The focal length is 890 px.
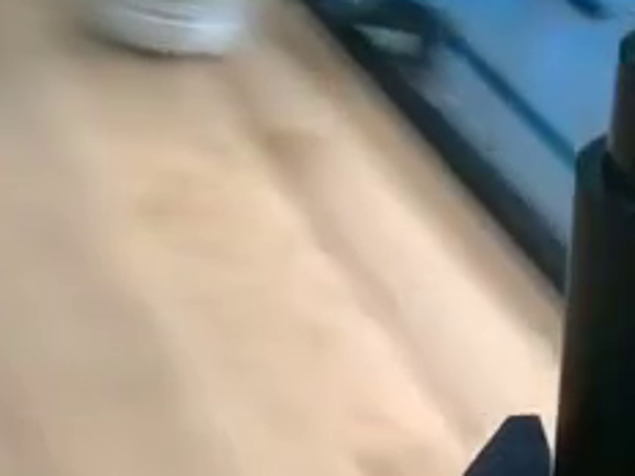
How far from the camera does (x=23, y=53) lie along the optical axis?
1.667ft

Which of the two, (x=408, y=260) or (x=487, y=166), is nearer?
(x=408, y=260)

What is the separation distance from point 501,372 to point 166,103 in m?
0.23

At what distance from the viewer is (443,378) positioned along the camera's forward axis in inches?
14.92

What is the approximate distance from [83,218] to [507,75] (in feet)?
7.23

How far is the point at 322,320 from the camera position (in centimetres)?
39.4

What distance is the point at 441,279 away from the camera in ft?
1.41

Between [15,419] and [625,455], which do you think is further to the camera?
[15,419]

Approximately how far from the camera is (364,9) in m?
0.58

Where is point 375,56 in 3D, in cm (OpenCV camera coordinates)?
(3.8, -11.2, 56.6)

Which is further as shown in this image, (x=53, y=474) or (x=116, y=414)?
(x=116, y=414)

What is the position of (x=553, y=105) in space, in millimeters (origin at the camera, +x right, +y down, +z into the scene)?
(654, -365, 2410)

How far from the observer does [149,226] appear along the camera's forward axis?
0.42m

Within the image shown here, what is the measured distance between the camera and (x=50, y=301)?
0.38 meters

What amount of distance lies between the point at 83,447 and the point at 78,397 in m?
0.02

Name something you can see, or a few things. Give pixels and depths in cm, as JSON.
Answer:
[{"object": "black pen", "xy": [622, 389], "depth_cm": 7.5}]

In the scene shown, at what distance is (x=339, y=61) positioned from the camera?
0.58 m

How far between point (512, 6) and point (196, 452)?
2.75 meters
